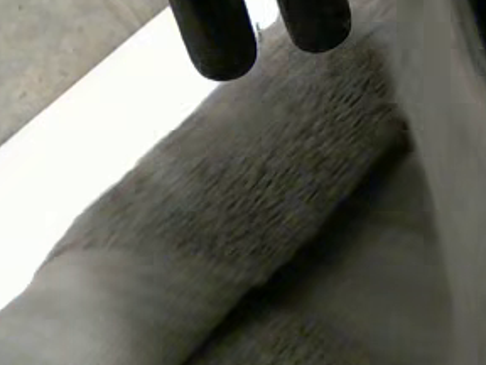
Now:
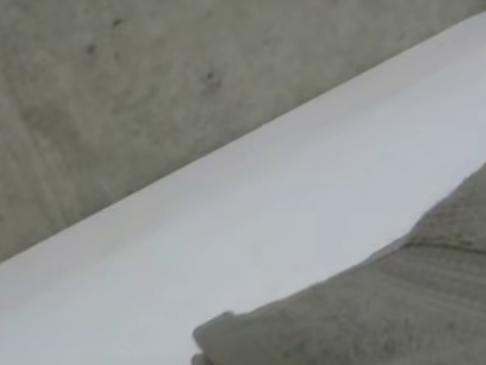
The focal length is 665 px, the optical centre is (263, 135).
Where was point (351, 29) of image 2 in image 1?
out of view
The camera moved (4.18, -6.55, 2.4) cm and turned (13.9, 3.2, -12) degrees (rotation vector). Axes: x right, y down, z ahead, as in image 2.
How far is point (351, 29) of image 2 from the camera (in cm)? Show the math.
In image 1: out of view, so can't triangulate
Depth ~ 83.8 cm
